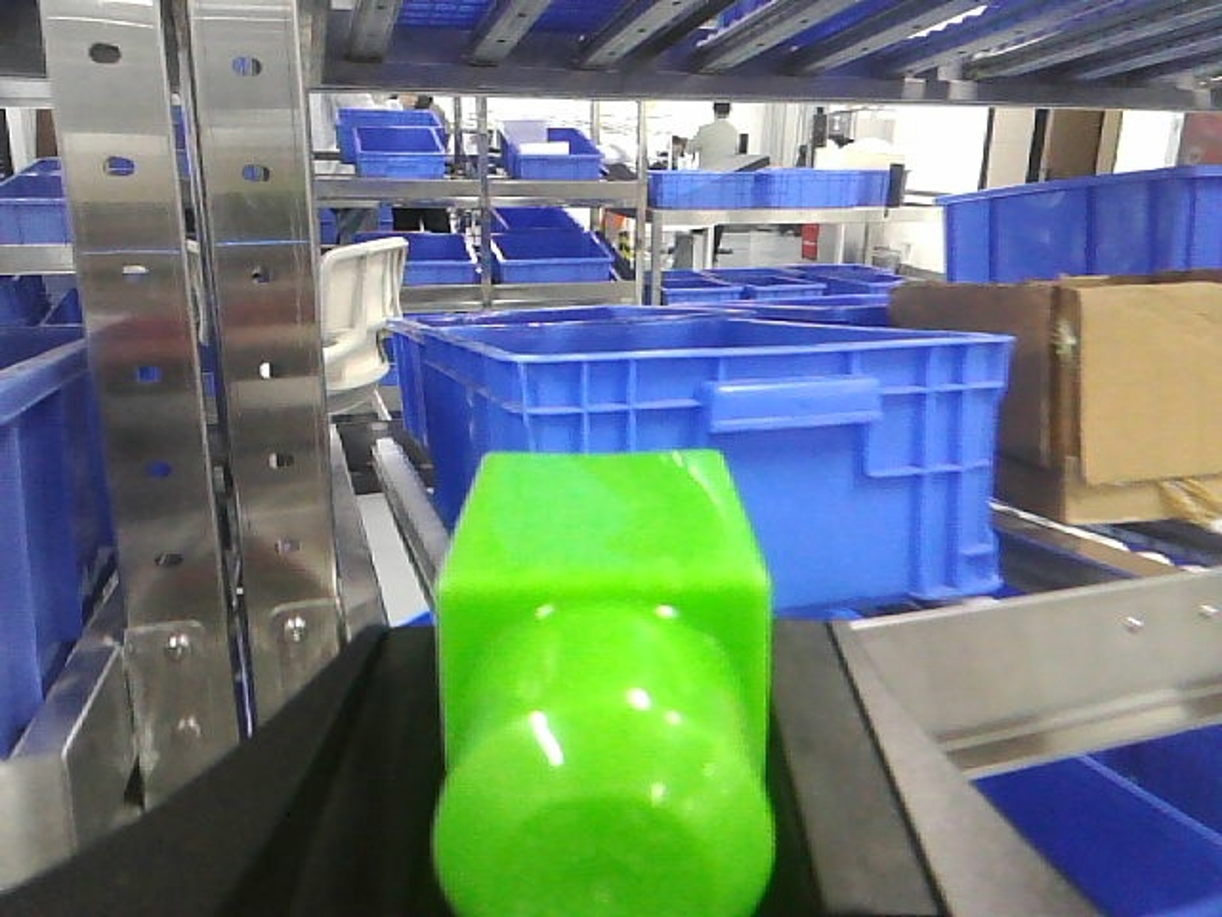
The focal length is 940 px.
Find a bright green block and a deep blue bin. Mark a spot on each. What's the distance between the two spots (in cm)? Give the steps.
Bright green block: pixel (604, 612), depth ≈ 8.3 cm
Deep blue bin: pixel (850, 430), depth ≈ 54.4 cm
Difference in the image plane ≈ 15.0 cm
Depth difference = 54.4 − 8.3 = 46.1 cm
Total distance = √(difference in the image plane² + depth difference²) = √(15.0² + 46.1²) = 48.5 cm
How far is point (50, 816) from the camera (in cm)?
38.2
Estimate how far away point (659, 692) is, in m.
0.08
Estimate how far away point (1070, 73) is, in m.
1.42
